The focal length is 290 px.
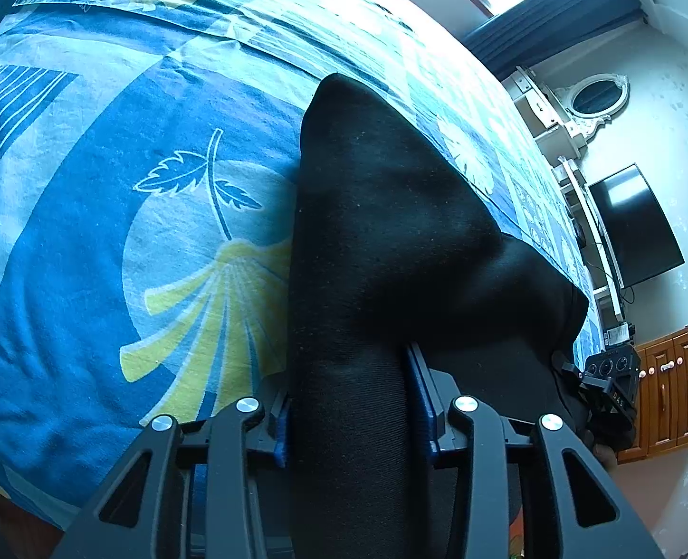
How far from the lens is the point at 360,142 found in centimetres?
12.8

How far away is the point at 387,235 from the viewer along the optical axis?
0.381 feet

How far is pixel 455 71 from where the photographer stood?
562 millimetres

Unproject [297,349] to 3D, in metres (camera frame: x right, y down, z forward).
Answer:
(-0.015, 0.023, 0.092)

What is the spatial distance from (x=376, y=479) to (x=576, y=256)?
36.41 inches

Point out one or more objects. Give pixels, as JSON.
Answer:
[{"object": "blue patterned bedspread", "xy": [96, 255]}, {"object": "black TV", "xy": [633, 226]}]

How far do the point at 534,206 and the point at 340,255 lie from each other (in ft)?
1.810

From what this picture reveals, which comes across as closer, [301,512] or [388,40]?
[301,512]

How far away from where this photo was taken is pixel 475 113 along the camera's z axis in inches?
18.89

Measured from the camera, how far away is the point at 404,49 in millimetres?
385

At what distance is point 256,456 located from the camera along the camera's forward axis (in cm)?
6.3

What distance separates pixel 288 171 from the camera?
0.493 feet

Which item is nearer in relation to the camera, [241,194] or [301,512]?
[301,512]

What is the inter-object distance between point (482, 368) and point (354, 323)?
0.363 feet

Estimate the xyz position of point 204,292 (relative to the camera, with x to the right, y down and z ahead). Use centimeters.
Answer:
(-5.5, 0.5, 10.5)

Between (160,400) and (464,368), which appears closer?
(160,400)

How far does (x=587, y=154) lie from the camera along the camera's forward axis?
5.604 ft

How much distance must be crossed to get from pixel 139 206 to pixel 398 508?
14.7 cm
